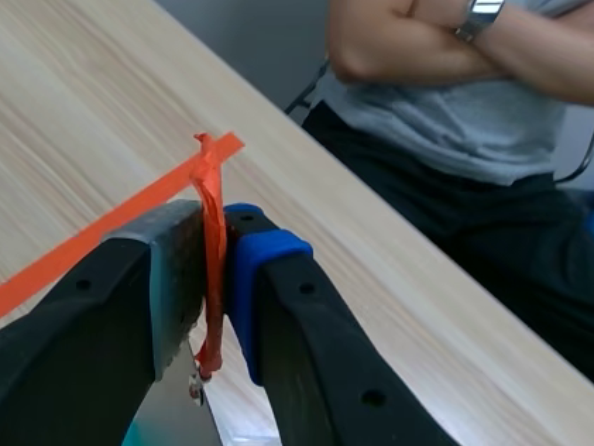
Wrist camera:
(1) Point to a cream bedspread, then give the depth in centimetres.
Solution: I can't spot any cream bedspread.
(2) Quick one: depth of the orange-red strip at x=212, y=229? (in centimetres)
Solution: Around 12 centimetres
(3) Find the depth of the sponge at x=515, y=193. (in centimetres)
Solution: The camera can't see the sponge from here.
